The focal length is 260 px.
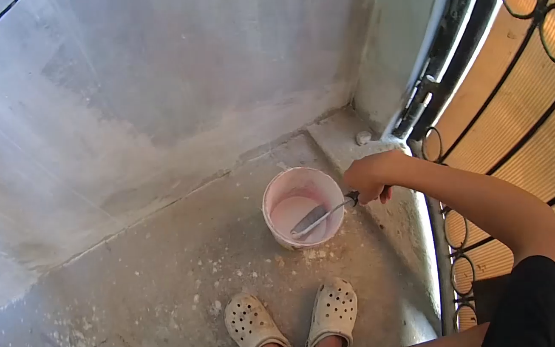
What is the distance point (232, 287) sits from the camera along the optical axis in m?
0.610

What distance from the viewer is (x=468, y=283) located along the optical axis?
16.86 inches

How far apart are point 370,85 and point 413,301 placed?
60.0 centimetres

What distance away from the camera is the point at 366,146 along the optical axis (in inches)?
29.09

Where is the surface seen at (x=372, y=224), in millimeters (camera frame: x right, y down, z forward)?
(258, 133, 666)

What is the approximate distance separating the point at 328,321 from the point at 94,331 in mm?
665

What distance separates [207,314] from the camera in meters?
0.578

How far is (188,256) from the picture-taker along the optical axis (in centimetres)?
63.6

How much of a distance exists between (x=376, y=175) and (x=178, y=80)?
350 mm

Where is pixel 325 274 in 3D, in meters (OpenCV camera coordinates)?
(0.125, 0.252, 0.622)

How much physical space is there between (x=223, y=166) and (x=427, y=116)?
1.861 ft

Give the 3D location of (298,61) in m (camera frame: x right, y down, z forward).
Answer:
(0.050, -0.243, 0.534)

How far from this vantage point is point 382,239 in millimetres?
640

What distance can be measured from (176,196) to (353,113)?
0.580 metres

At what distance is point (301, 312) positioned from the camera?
587 millimetres

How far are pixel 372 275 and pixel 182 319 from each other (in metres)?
0.510

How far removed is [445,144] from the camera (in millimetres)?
541

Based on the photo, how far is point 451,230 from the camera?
53.7cm
